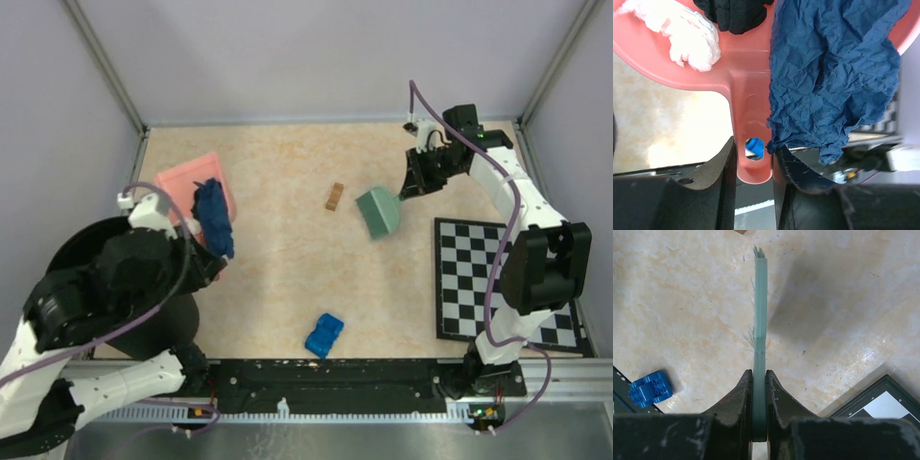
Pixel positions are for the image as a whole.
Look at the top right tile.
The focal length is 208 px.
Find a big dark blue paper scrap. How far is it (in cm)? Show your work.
Position in the image: (827, 71)
Edge pixels: (771, 79), (898, 82)
Span in pixels = sqrt((898 - 771)**2 + (82 - 79)**2) = 127 px
Actual span ~ 5.3 cm
Depth = focal length * actual span / span in pixels = 208 * 5.3 / 127 = 8.7 cm
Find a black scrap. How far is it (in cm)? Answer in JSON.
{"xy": [734, 12], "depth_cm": 9.5}
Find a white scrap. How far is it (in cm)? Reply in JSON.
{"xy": [688, 33], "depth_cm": 9.9}
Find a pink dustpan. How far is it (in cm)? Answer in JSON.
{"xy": [741, 71], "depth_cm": 11.0}
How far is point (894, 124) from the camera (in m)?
0.747
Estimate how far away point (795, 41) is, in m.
0.085
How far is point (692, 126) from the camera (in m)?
0.434
